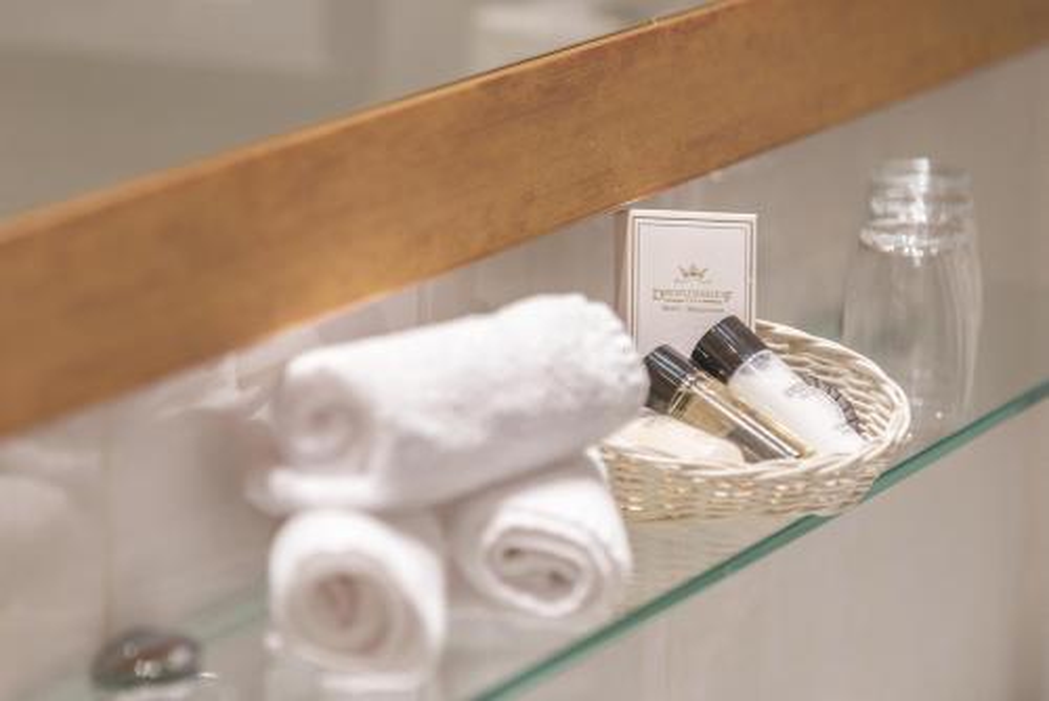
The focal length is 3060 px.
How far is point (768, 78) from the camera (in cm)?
144.3
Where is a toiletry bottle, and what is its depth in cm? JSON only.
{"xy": [775, 387], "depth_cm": 131.5}
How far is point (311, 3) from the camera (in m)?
1.191
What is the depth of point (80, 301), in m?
1.111
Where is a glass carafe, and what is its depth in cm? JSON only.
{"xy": [919, 288], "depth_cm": 143.3}
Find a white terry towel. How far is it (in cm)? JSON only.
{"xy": [452, 404], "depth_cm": 113.2}
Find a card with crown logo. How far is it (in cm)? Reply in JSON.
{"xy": [684, 273], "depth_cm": 133.8}
